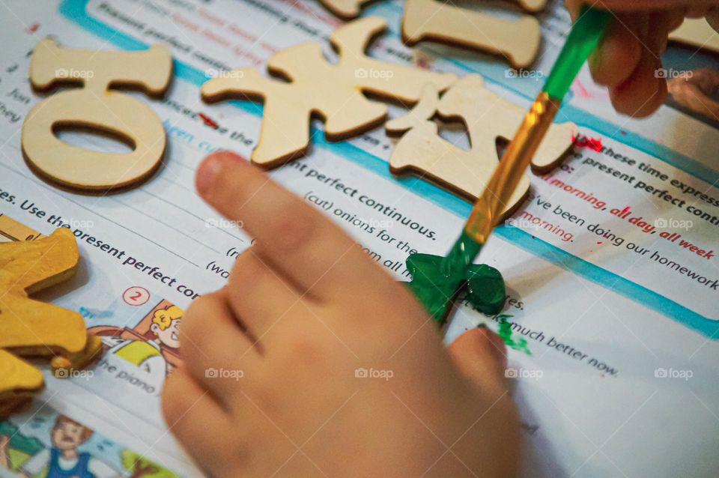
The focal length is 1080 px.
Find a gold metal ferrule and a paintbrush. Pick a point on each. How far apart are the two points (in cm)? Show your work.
Gold metal ferrule: pixel (511, 168), depth ≈ 24.2 cm
Paintbrush: pixel (503, 184), depth ≈ 24.4 cm
Gap in the image plane ≈ 0.4 cm
Depth gap = 24.4 − 24.2 = 0.2 cm
Straight-line distance = √(gap in the image plane² + depth gap²) = √(0.4² + 0.2²) = 0.4 cm
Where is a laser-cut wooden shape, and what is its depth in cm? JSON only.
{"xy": [323, 91], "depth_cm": 29.3}
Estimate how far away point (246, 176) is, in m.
0.217
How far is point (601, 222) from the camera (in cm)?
27.2
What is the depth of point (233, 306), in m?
0.225
